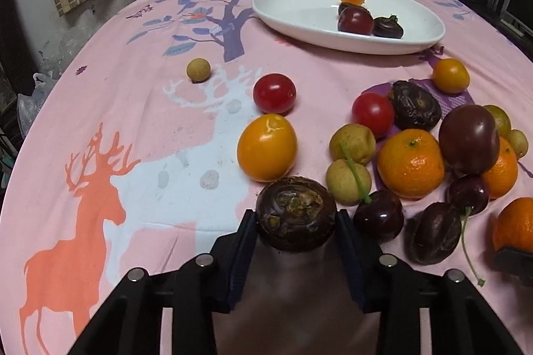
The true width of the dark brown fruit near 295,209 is 3.9 cm.
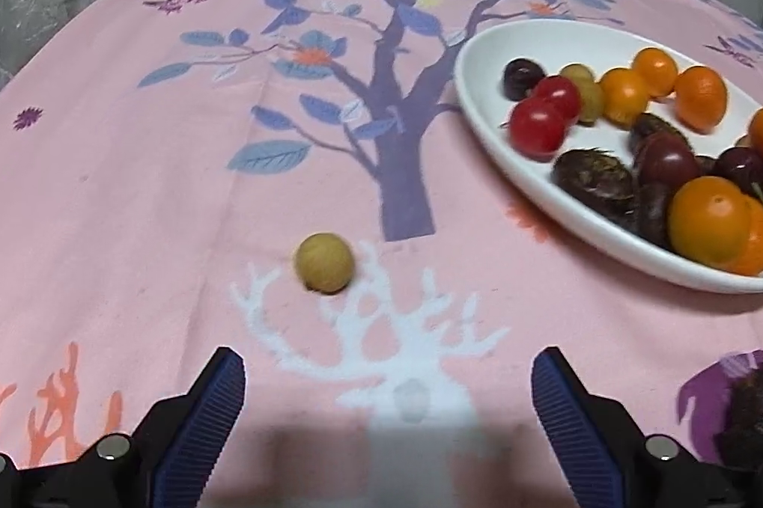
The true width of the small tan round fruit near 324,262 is 2.4 cm.
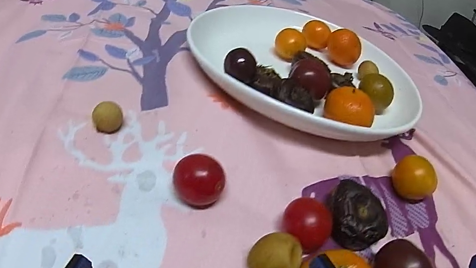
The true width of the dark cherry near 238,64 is 2.7 cm.
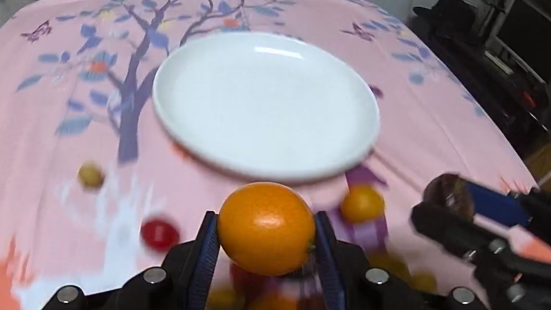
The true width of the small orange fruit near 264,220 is 3.6 cm.
